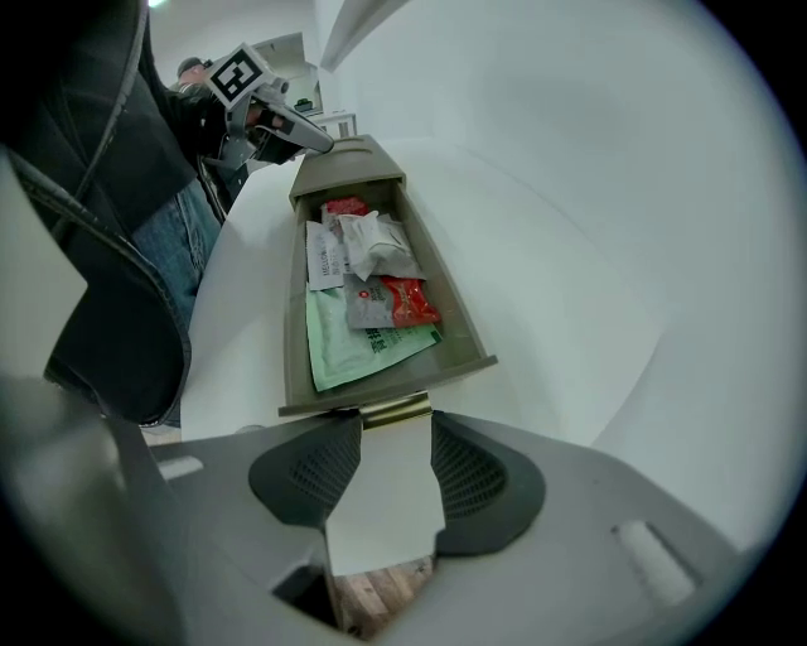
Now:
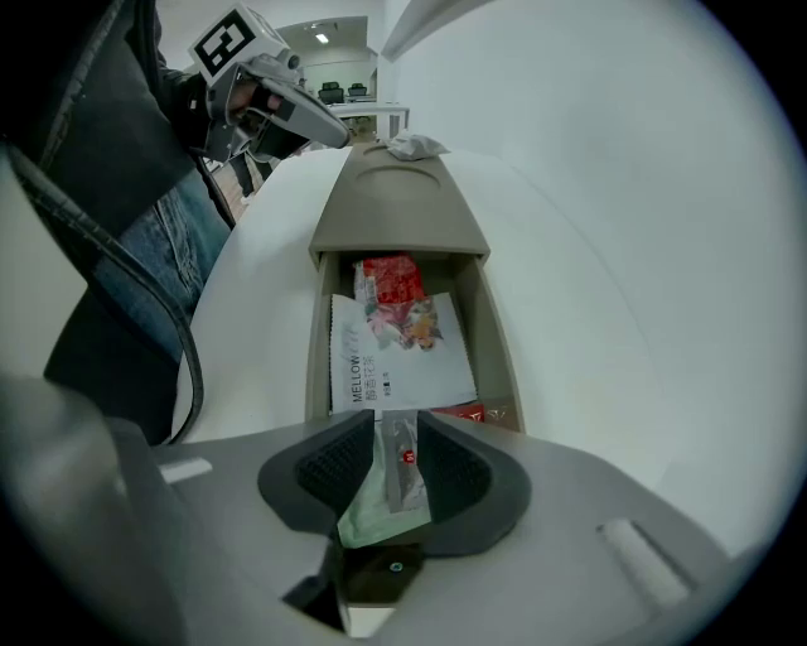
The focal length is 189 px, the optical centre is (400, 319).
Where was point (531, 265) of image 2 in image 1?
[463, 197]
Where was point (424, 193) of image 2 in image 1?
[362, 158]
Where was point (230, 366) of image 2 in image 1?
[236, 304]
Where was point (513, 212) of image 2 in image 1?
[447, 169]
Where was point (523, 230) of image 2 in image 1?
[456, 178]
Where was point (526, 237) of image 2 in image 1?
[458, 182]
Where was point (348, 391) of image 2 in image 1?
[326, 267]
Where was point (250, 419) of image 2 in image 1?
[254, 331]
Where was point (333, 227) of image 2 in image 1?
[305, 182]
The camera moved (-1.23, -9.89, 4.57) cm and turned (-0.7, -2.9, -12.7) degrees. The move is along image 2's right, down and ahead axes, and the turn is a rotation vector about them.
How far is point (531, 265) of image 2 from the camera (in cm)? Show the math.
Same point in image 1: (463, 197)
Lens distortion: too large to triangulate
Estimated depth ≈ 20.6 cm
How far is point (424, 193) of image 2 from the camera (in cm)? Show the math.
Same point in image 1: (362, 158)
Lens distortion: too large to triangulate
Estimated depth ≈ 14.6 cm
